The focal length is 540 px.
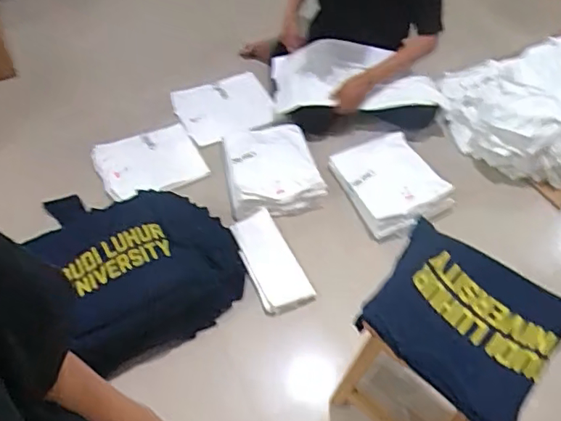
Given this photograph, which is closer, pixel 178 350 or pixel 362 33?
pixel 178 350

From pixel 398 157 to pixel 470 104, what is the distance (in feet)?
1.199

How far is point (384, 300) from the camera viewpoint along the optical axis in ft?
3.413

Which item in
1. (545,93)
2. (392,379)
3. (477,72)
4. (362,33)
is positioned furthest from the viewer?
(362,33)

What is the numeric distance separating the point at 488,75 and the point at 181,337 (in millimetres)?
1305

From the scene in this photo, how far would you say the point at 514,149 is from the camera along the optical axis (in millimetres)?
1702

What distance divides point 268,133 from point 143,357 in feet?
2.790

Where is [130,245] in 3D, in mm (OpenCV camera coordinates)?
(-398, 93, 1419)

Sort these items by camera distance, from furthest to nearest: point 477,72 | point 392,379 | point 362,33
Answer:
1. point 362,33
2. point 477,72
3. point 392,379

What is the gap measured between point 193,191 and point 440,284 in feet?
3.048

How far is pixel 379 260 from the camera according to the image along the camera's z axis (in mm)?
1626

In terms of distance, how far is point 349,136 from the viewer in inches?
75.19

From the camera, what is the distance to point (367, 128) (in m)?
1.896

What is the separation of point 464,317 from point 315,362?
57.0 centimetres

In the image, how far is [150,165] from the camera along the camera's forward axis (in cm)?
176.7

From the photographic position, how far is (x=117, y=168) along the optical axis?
1.747m

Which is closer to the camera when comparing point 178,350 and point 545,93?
point 178,350

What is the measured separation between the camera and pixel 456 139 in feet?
6.008

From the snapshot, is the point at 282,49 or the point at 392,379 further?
the point at 282,49

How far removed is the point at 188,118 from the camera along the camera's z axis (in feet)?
6.439

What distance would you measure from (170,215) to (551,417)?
115.2 cm

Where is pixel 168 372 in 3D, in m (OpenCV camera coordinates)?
(-0.301, 0.434, 1.434)

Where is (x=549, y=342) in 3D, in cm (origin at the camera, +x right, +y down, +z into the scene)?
(50.0, 24.6, 99.6)
